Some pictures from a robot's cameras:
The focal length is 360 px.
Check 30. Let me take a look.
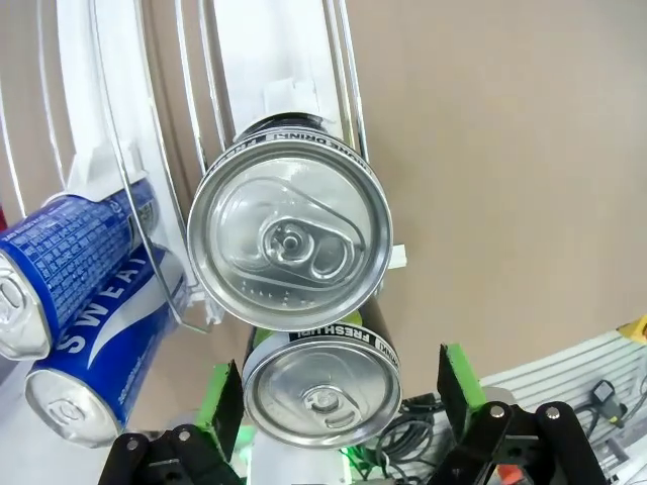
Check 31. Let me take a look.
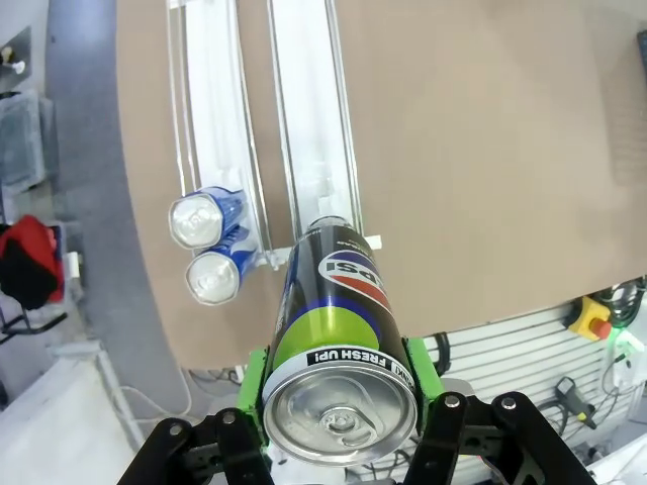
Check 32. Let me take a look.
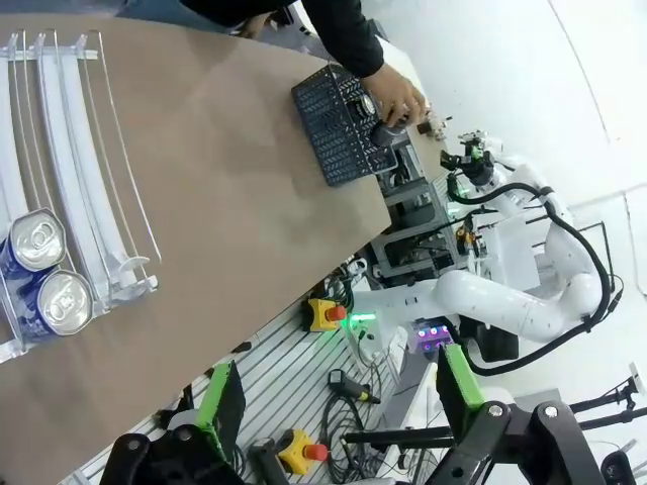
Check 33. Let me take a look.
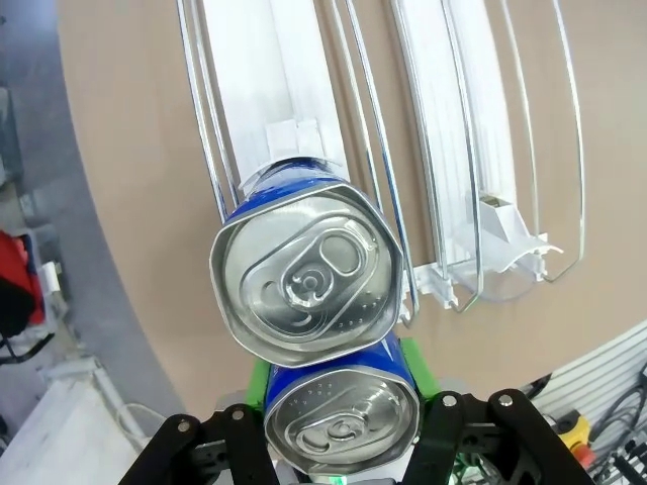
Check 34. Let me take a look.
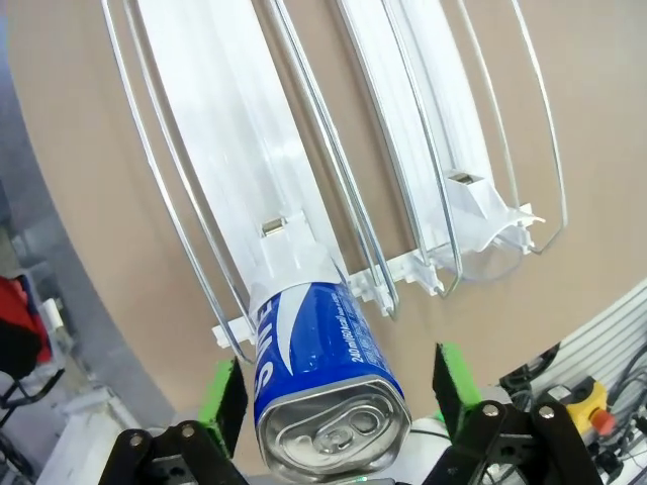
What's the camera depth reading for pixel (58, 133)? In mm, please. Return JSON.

{"value_mm": 183}

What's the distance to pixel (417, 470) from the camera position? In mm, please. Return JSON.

{"value_mm": 407}

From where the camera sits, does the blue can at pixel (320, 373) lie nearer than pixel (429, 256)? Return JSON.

{"value": true}

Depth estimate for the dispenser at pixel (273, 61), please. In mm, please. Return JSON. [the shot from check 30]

{"value_mm": 195}

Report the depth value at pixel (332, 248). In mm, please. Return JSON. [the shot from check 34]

{"value_mm": 232}

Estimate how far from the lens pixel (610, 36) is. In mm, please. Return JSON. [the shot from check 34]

{"value_mm": 215}

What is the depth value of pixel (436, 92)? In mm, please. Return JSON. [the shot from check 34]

{"value_mm": 209}

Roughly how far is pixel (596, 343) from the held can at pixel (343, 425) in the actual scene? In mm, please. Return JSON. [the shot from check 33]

{"value_mm": 345}

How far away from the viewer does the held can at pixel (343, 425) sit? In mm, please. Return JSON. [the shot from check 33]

{"value_mm": 113}

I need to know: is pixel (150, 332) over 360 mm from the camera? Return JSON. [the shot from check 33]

{"value": false}

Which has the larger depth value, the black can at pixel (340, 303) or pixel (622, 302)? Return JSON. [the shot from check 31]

{"value": "pixel (622, 302)"}

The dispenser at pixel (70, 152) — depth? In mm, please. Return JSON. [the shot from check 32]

{"value_mm": 372}

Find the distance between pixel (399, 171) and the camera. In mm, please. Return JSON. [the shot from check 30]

{"value_mm": 236}

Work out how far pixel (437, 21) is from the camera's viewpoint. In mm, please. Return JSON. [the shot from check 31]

{"value_mm": 400}

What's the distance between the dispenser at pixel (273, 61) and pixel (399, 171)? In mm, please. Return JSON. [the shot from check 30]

{"value_mm": 109}

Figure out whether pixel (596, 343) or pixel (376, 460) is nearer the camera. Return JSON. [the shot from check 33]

{"value": "pixel (376, 460)"}

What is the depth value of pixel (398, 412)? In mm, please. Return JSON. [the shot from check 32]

{"value_mm": 1189}

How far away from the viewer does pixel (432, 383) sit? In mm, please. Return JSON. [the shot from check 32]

{"value_mm": 1264}

